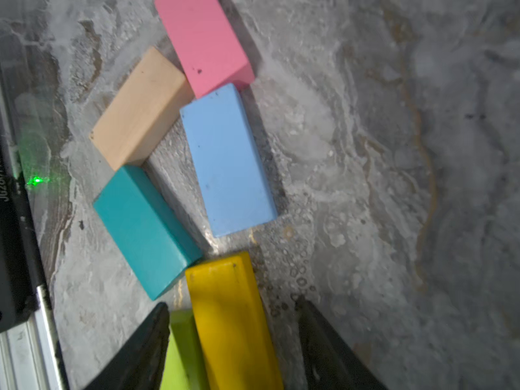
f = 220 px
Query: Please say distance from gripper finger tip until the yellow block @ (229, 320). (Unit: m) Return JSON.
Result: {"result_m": 0.006}
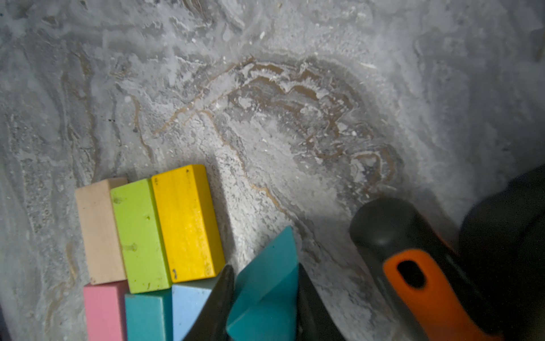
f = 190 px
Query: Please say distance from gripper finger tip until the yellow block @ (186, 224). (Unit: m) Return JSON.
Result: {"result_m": 0.049}
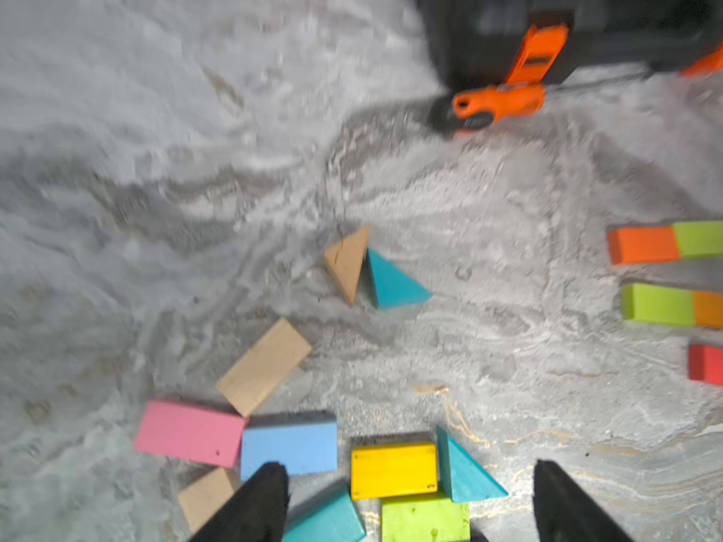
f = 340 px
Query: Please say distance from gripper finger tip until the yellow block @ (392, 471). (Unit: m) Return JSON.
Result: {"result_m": 0.155}
